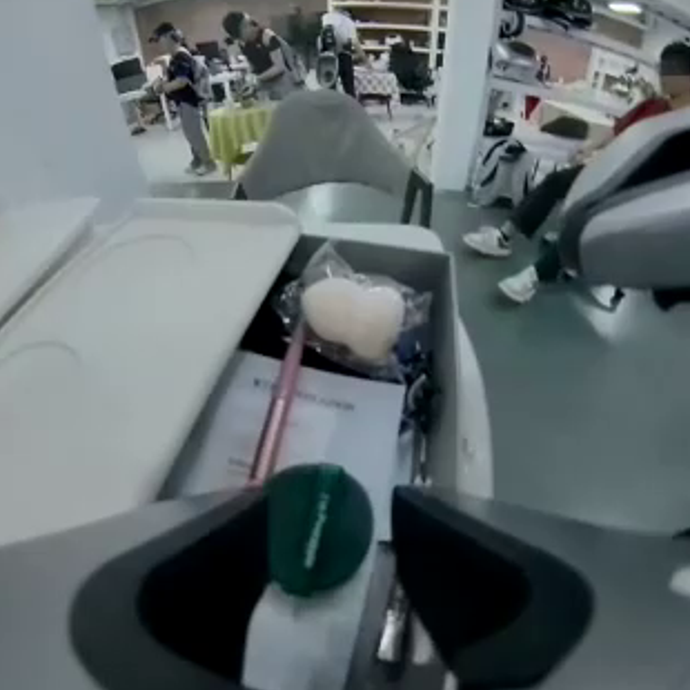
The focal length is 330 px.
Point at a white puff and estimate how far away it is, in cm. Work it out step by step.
Location: (357, 317)
Endpoints: (302, 310), (399, 327)
Apparent span = √((399 − 302)² + (327 − 310)²) = 98 px
Physical span ≈ 5.3 cm
Distance = focal length × physical span ÷ apparent span = 330 × 5.3 ÷ 98 = 17.8 cm
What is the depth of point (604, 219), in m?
0.080
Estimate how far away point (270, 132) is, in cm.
87.4
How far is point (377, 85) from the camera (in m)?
3.916
